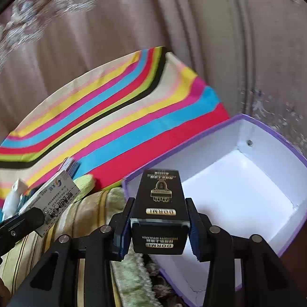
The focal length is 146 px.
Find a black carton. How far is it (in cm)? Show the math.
Pixel: (160, 210)
Edge pixels: (132, 211), (187, 211)
Apparent span = 187 - 132 = 55 px
True span ≈ 3.6 cm
Distance = focal length · true span / apparent span = 146 · 3.6 / 55 = 9.6 cm
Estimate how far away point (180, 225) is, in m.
0.08
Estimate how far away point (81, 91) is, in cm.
55.7
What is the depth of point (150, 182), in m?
0.12
